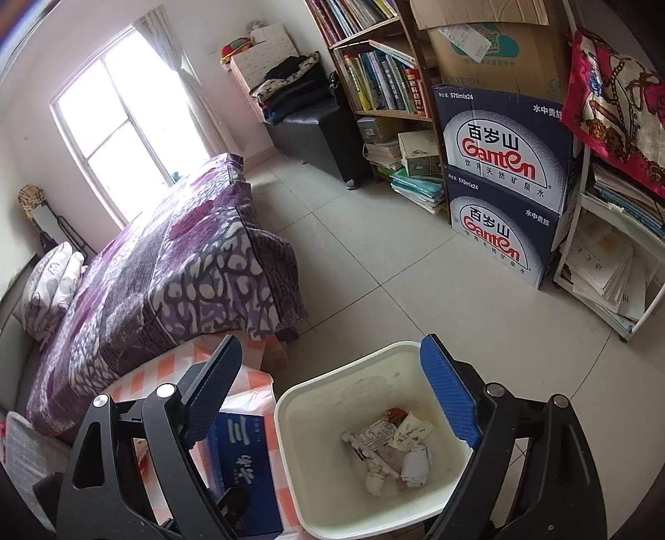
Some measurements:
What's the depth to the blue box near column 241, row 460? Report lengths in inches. 5.4in
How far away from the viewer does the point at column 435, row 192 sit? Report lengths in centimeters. 72.9cm
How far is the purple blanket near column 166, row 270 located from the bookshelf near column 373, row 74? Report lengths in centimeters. 91.1cm
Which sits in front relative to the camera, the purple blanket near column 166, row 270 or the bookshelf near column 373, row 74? The purple blanket
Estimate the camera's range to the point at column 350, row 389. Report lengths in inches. 13.7in
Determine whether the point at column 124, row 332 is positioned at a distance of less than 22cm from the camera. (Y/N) N
